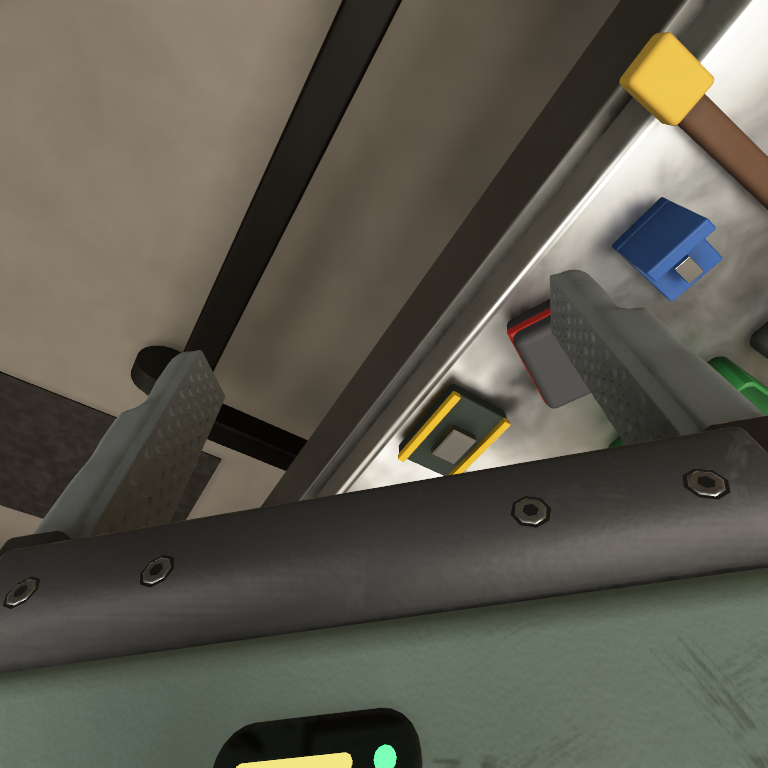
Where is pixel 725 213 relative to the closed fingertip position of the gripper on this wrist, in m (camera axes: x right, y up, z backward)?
(0.281, 0.125, -0.231)

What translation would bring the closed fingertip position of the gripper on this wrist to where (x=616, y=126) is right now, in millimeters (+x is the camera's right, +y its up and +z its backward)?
(187, 190, -221)

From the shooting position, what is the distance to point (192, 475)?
1709 mm

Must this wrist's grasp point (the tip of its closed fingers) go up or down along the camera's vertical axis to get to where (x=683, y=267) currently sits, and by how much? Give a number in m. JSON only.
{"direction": "up", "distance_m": 0.080}

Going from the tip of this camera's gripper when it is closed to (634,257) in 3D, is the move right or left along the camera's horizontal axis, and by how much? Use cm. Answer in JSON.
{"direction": "right", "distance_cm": 19.7}

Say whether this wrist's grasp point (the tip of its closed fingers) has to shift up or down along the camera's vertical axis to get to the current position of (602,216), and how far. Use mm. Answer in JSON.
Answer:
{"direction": "up", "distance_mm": 122}

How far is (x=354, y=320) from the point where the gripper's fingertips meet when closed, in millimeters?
1238

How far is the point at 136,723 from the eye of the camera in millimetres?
48

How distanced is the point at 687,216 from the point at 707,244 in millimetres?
66

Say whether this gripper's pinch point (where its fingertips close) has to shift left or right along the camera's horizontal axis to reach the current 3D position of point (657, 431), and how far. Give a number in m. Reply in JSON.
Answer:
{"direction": "right", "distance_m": 0.054}

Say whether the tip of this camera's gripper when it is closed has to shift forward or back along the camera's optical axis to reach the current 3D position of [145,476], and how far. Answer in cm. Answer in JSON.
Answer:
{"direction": "back", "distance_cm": 4.0}

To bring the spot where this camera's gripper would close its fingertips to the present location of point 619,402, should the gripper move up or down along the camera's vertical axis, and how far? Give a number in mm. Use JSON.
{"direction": "down", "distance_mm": 18}

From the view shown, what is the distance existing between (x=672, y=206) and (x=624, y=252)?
4.4 centimetres

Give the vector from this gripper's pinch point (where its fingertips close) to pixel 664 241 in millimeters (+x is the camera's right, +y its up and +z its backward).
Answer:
(209, 90, -193)

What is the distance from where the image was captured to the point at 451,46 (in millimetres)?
1008

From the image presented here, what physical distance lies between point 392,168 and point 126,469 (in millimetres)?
1173

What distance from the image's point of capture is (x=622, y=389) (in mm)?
101

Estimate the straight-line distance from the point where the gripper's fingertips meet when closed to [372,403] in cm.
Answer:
40.2

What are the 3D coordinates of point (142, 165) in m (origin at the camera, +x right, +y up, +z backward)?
(-0.579, 0.524, -1.127)

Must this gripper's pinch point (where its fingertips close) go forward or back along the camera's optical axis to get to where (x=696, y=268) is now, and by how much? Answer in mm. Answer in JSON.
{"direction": "forward", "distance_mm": 230}
